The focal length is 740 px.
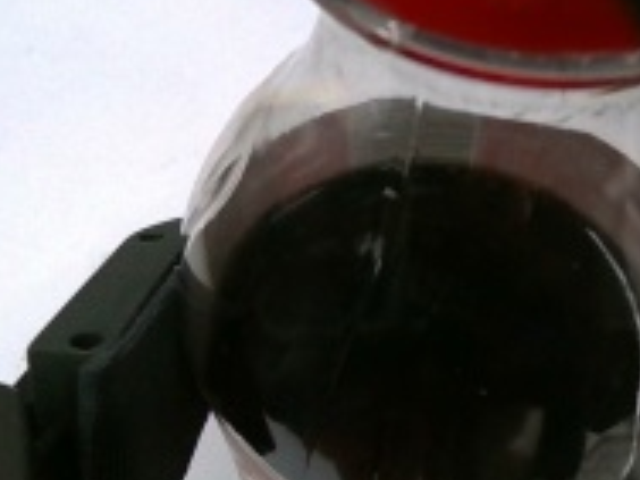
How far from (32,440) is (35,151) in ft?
0.808

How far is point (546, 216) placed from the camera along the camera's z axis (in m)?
0.069

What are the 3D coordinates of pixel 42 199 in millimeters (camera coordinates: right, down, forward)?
(-101, -15, 284)

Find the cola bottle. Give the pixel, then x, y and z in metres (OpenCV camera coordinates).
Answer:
(430, 311), at (0.011, 0.007, 0.071)

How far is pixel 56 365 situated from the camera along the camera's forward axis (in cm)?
7.6

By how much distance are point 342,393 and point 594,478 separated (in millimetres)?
27

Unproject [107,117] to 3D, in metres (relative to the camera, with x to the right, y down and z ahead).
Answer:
(-0.084, -0.049, 0.306)

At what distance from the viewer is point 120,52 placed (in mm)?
329

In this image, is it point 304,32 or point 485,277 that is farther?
point 304,32

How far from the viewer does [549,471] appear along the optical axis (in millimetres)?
71

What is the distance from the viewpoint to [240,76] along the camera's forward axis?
0.318 meters

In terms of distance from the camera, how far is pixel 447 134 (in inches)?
2.69

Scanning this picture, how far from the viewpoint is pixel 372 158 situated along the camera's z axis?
7.1 cm

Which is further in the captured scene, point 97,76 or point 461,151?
point 97,76

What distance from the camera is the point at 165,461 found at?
86 millimetres

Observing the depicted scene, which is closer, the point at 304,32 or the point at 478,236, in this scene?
the point at 478,236
